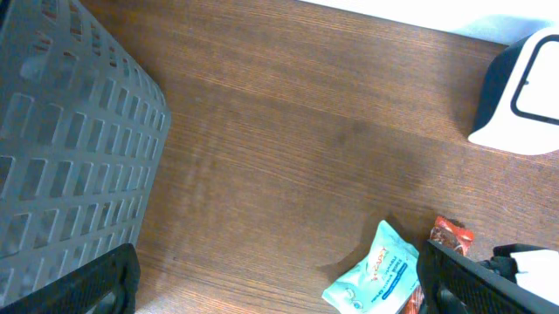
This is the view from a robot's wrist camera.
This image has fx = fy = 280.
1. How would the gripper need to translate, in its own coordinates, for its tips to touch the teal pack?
right 11.3 cm, down 21.9 cm and forward 16.6 cm
